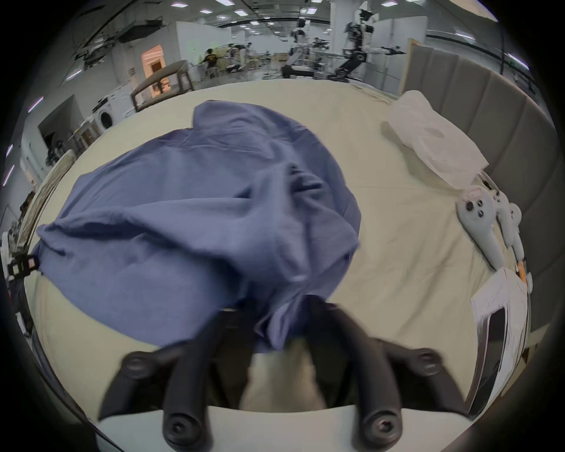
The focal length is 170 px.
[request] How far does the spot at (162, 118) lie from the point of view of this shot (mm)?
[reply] 356 mm
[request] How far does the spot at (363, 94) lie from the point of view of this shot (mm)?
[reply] 447 mm
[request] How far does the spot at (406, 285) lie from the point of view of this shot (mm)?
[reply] 111 mm
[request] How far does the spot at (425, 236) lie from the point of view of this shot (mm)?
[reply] 135 mm
